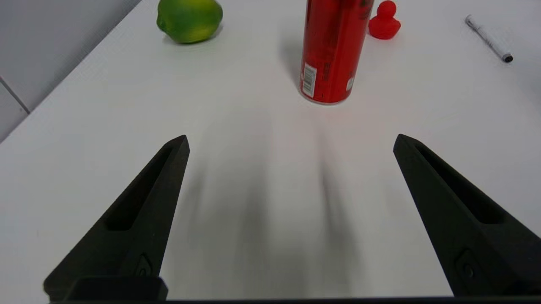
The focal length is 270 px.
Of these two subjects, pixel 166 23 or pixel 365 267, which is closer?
pixel 365 267

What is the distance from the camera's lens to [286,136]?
261mm

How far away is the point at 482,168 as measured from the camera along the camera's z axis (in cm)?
23.7

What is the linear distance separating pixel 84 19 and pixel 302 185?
38.9 centimetres

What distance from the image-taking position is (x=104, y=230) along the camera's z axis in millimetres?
72

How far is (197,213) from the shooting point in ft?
0.672

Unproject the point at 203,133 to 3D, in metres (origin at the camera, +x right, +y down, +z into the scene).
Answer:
(-0.068, -0.022, 0.263)

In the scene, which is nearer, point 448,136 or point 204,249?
point 204,249

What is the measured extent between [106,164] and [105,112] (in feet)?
0.252

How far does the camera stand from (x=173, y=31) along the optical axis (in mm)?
355

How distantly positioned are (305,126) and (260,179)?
7.7 centimetres

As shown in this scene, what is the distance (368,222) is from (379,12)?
0.325 m

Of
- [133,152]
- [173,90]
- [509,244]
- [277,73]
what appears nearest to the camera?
[509,244]

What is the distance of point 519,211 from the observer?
0.208 meters

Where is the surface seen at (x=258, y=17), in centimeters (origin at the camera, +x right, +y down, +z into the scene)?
(-2.7, -22.8, 44.8)

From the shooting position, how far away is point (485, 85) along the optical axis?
1.055ft

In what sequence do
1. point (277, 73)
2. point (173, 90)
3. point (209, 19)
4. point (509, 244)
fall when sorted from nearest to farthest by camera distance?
point (509, 244)
point (173, 90)
point (277, 73)
point (209, 19)

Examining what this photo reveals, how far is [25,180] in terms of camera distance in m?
0.224

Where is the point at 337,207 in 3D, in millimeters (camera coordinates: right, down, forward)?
(48, 40, 209)

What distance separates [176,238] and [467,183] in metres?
0.175

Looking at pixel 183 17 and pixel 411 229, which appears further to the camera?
pixel 183 17

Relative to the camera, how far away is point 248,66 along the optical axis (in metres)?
0.345

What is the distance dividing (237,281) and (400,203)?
0.443ft
